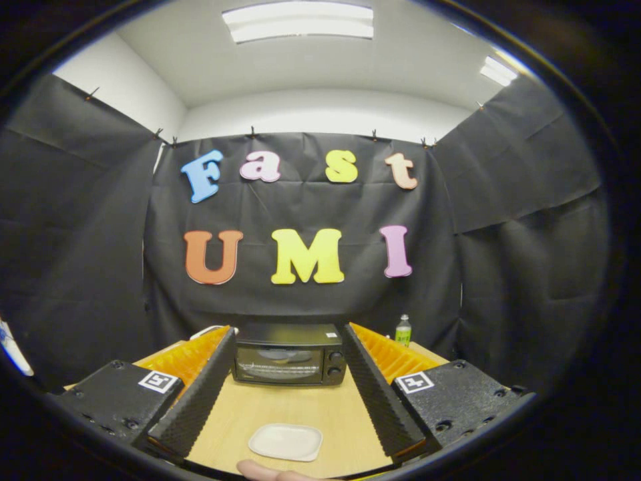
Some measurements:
Q1. Kindly provide the distance between point (307, 140) and point (384, 276). Give it in centimeters. Format: JSON
A1. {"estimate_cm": 102.8}

Q2. Does point (123, 273) sit beyond the 30 centimetres mark from the camera? Format: JSON
A2. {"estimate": true}

Q3. Order point (209, 244) and point (322, 186) by distance to the camera: which is closest? Format: JSON
A3. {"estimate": "point (209, 244)"}

Q4. From where this photo was taken, how far away is point (384, 276), in centimeters? Format: JSON
A4. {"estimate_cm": 103.5}

Q5. Give me the range from the camera to point (362, 238). Give it in centimeters. Format: JSON
A5. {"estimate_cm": 110.9}

Q6. Compared with point (307, 140), is point (163, 347) closer to the camera? Format: JSON
A6. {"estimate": true}

Q7. Distance from point (322, 186) to point (362, 238), in centimeters? Format: JSON
A7. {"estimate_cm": 39.8}

